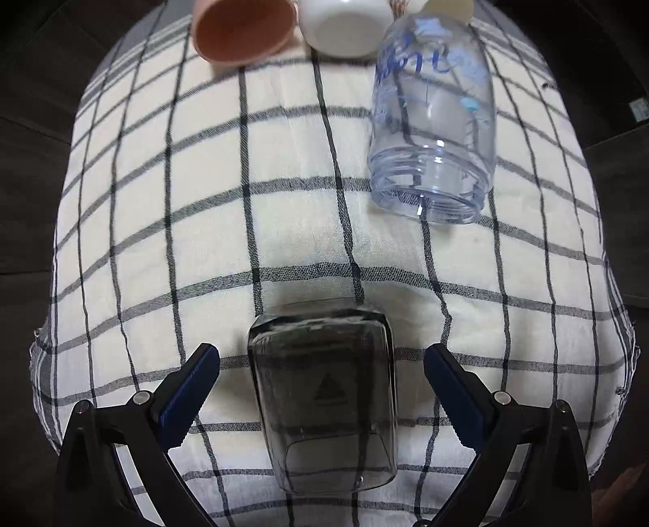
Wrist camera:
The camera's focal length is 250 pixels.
**Distance between the point at x=258, y=444 and the point at x=415, y=327 please
I need it in inches.**
The distance of the point at x=258, y=444 from the point at x=415, y=327 is about 5.6 inches.

**Depth-wise, the point at x=248, y=471 or the point at x=150, y=402: which comes first?**
Comparing the point at x=248, y=471 with the point at x=150, y=402, the nearer to the camera is the point at x=150, y=402.

**Does the point at x=128, y=192 fall at a range of less than 10 inches from the camera?**
Yes.

**Distance of the point at x=297, y=88 from the lens (inches)?**
The point at x=297, y=88 appears at a camera distance of 5.4 inches.

**How far is the point at x=258, y=444 from where the picture was taken (inches)?**
The camera depth at the point at x=258, y=444 is 5.9 inches.

**Give me the range from the camera to the point at x=415, y=327. I need it in inches.**
The distance from the camera to the point at x=415, y=327 is 5.6 inches.

**What distance is the point at x=457, y=264 from the camera at (inches)?**
Measured from the camera, the point at x=457, y=264 is 5.6 inches away.

**Any idea how far the point at x=150, y=402 is from the point at x=297, y=88 (inches)?**
The distance from the point at x=150, y=402 to the point at x=297, y=88 is 7.7 inches.

